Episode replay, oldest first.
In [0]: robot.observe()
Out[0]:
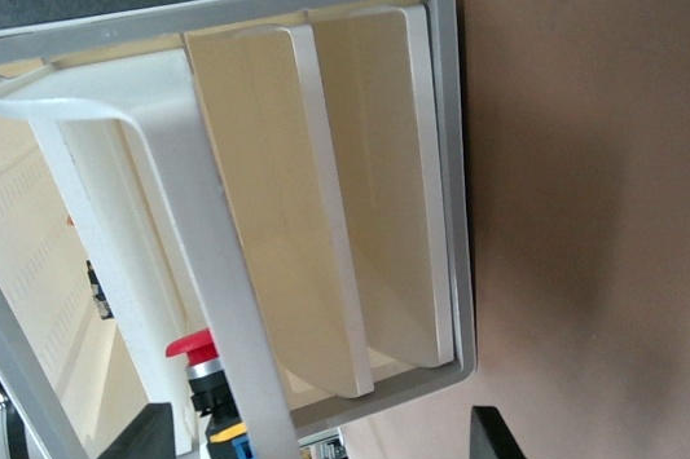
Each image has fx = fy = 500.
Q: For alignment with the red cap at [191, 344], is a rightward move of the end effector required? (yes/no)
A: No.
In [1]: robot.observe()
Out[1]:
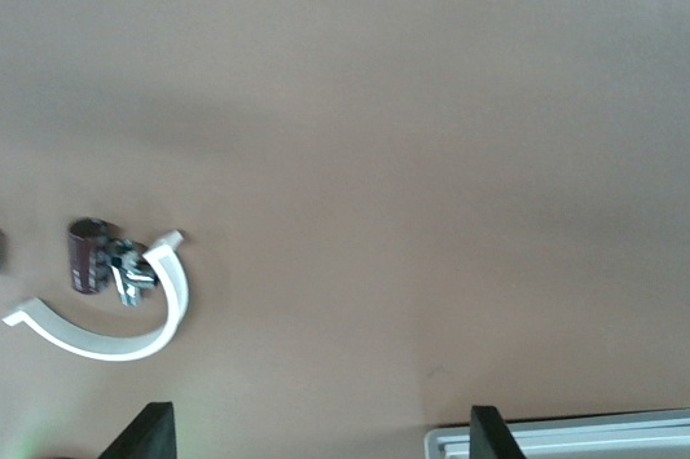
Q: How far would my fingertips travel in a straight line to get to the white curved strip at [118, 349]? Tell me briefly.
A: 38.3 cm, roughly.
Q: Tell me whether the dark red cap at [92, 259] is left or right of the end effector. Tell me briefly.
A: My answer: left.
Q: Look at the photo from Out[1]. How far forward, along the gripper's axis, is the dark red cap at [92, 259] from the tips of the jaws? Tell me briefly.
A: 24.9 cm or so.
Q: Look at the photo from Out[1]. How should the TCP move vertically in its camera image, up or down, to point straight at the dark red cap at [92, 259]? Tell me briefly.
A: Up, in the camera frame.
